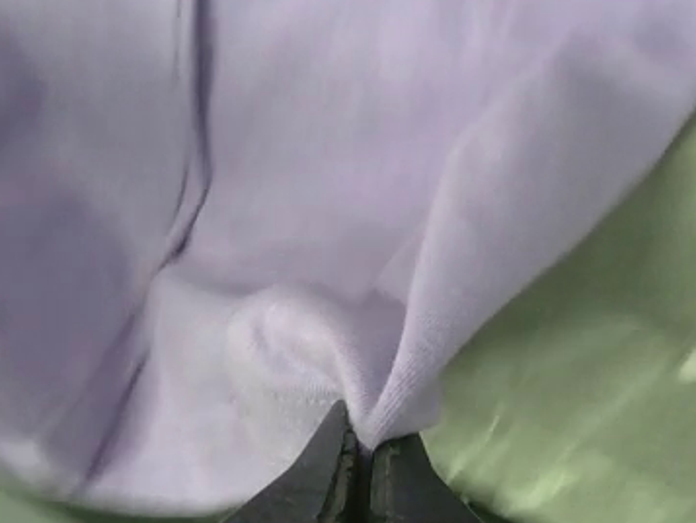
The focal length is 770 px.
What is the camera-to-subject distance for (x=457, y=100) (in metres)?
0.210

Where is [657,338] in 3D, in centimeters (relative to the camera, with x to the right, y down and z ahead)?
(8.4, 2.1, 20.1)

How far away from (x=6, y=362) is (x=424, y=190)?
143 millimetres

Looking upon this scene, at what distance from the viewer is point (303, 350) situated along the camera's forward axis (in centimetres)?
15.0

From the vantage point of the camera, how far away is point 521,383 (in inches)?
8.87

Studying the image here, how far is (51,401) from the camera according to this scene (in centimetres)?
24.8

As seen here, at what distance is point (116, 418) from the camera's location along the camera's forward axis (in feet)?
0.821

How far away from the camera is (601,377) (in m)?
0.212

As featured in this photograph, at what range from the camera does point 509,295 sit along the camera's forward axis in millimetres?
171

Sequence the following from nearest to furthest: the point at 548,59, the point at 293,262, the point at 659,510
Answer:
1. the point at 548,59
2. the point at 659,510
3. the point at 293,262

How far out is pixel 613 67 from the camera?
0.182 m

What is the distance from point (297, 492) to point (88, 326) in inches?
7.19

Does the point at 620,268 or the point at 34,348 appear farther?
the point at 34,348

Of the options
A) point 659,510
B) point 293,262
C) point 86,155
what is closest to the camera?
point 659,510

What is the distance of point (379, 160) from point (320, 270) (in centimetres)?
3.8

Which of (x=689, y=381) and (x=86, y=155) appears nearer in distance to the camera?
(x=689, y=381)

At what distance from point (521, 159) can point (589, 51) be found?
3.9 centimetres

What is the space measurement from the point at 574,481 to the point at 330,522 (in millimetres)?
159

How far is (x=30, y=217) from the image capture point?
10.54 inches

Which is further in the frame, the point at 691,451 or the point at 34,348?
the point at 34,348

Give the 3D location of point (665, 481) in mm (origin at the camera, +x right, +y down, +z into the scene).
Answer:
(91, 63, 210)

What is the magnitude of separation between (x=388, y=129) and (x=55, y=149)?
12.7cm

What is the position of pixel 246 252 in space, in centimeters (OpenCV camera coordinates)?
(-3.3, -0.2, 25.4)
